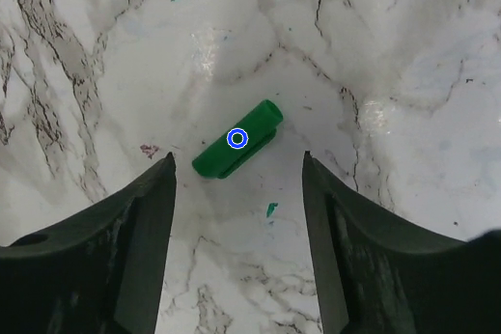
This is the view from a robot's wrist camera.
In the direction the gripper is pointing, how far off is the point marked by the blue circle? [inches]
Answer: 0.5 inches.
